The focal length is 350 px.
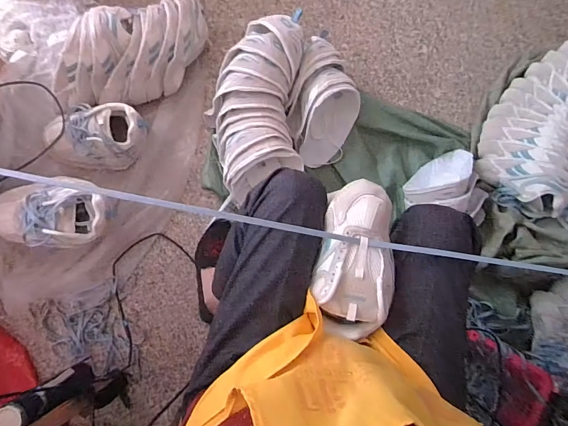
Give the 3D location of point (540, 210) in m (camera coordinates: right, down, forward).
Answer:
(0.644, -0.006, 0.866)

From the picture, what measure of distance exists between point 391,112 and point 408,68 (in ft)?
0.53

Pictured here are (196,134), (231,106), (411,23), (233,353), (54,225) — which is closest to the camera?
(233,353)

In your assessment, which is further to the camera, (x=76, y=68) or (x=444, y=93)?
(x=444, y=93)

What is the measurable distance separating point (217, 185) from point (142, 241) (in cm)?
23.8

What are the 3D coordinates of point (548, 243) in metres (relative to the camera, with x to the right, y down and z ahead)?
(0.634, 0.073, 0.826)

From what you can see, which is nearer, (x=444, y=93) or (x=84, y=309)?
(x=84, y=309)

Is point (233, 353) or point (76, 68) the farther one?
point (76, 68)

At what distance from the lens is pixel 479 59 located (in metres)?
1.03

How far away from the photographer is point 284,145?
31.86 inches

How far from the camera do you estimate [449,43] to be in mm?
1036

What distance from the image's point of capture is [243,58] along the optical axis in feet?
2.60

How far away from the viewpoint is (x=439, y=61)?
40.54 inches

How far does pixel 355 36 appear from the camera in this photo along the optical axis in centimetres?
101.2

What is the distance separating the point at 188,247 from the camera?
2.964 feet

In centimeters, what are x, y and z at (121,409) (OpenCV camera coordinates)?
(-38.7, 46.9, 83.0)

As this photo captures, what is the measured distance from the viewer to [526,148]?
878 millimetres

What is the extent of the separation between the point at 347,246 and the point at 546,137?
72.5cm

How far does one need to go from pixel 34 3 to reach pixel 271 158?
77.2 centimetres

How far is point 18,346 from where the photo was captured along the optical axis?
0.84 m

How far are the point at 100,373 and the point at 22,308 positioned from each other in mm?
242

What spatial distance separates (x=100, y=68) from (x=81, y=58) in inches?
1.68

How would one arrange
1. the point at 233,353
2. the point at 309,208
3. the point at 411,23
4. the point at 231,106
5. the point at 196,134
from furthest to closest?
1. the point at 411,23
2. the point at 196,134
3. the point at 231,106
4. the point at 309,208
5. the point at 233,353
